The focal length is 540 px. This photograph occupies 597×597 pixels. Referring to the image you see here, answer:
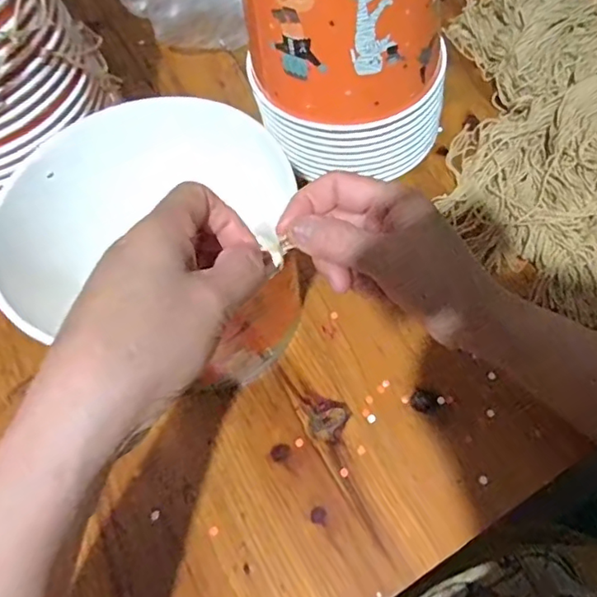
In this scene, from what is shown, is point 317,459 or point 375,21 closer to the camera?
point 375,21

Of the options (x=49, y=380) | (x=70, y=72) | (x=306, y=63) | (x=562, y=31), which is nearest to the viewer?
(x=49, y=380)

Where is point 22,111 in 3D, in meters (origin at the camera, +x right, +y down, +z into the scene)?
(-0.176, -0.125, 0.381)

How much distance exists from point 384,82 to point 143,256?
23.4 centimetres

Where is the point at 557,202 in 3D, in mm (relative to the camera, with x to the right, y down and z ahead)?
(202, -74, 385)

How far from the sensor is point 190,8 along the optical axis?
1.710ft

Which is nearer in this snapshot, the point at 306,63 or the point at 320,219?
the point at 320,219

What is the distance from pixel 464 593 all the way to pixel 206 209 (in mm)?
304

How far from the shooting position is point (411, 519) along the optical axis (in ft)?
1.142

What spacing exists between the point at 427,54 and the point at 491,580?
374mm

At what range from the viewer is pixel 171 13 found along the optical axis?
20.72 inches

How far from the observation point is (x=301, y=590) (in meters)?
0.346

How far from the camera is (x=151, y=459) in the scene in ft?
1.295

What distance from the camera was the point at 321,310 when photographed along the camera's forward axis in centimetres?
41.7

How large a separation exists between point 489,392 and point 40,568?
0.273 metres

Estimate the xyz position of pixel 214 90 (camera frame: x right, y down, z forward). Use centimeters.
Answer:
(-7.8, -20.5, 53.0)

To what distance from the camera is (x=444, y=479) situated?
0.353 metres

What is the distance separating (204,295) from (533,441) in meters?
0.250

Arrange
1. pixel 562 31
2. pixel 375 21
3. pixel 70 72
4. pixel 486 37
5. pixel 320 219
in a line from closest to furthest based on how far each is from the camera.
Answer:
1. pixel 320 219
2. pixel 375 21
3. pixel 70 72
4. pixel 562 31
5. pixel 486 37

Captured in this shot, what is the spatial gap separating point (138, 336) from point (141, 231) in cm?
4.5

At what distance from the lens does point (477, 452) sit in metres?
0.356

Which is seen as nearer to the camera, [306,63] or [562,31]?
[306,63]

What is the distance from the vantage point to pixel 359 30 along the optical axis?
331 mm
